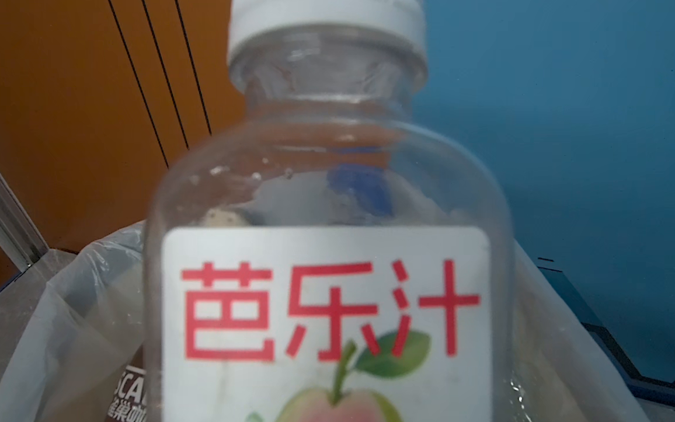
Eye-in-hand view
Prompt: Point (156, 128) is further than point (632, 138) by how much, in centimeters?
Response: 14.2 cm

Prompt: Point (646, 300) is further than point (550, 407) by how much, in centimeters?
Response: 21.9 cm

Prompt: Point (510, 82) is further than point (78, 309) by how much, in centimeters?
Response: 10.7 cm

Prompt: camera to point (76, 276) distance pls
Answer in centimeters.
Response: 20.0 cm

Prompt: How much is the distance from point (646, 300) to point (632, 138), in centimeters?
Response: 17.6 cm

Prompt: Straight-line distance, point (78, 309) to point (550, 407), in centimeters?
Response: 22.6 cm

